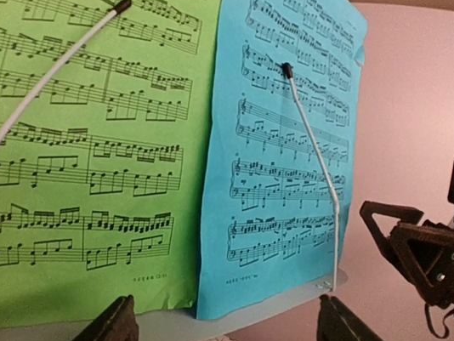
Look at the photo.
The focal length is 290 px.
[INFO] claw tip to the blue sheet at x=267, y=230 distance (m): 0.116
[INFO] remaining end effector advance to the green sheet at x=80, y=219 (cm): 4.1
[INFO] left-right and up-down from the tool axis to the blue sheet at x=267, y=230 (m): right by 0.029, down by 0.044
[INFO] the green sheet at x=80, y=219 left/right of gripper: left
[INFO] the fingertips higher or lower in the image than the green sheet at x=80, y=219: lower
